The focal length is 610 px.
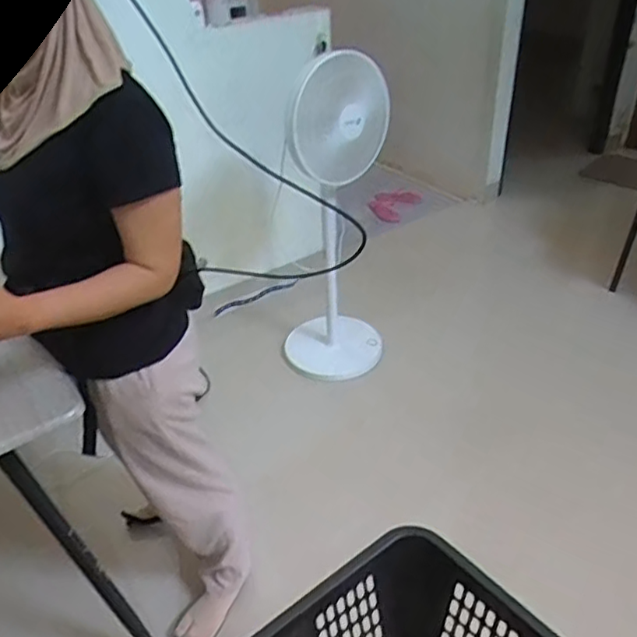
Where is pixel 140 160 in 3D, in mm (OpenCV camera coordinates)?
(-228, -203, 787)

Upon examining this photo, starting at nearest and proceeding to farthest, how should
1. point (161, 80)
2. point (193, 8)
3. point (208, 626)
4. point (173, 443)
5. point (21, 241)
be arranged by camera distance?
point (21, 241), point (173, 443), point (208, 626), point (193, 8), point (161, 80)

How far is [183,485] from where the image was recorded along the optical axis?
43.88 inches

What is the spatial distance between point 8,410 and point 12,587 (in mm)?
819

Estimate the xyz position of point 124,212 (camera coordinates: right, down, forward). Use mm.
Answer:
(-260, -141, 821)

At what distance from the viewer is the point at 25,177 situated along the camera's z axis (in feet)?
2.670

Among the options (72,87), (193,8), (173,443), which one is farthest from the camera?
(193,8)

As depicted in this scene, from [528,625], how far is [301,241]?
1406 mm

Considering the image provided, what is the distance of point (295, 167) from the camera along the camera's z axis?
1.590 meters

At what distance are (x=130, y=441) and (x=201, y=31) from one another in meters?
1.182

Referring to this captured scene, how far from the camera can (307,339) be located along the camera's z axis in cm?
198.7

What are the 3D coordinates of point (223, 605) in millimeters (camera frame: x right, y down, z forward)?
(-202, 614, 1312)

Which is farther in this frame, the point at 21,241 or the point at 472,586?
the point at 21,241

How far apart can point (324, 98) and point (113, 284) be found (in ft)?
2.604

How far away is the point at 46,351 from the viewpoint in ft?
3.156

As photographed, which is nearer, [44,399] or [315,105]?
[44,399]

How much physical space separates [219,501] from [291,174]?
33.73 inches

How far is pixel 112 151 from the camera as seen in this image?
0.781m

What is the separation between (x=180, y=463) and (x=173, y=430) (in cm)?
8.3

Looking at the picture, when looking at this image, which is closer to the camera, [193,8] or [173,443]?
[173,443]

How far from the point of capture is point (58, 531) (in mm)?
1063

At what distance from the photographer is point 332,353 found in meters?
1.982

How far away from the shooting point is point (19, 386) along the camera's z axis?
0.913 metres
